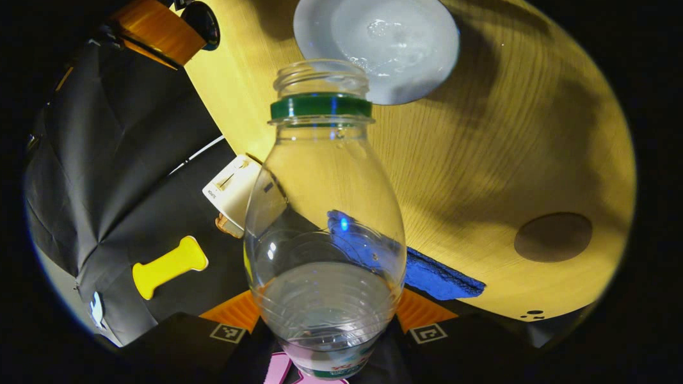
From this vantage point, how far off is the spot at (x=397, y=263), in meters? 0.081 m
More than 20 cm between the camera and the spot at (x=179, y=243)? yes
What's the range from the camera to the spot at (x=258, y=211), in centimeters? 7.2 cm
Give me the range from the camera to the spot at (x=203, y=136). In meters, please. 0.588 m
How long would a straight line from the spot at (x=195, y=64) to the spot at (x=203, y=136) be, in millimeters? 397 mm
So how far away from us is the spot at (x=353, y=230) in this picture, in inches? 2.8 in
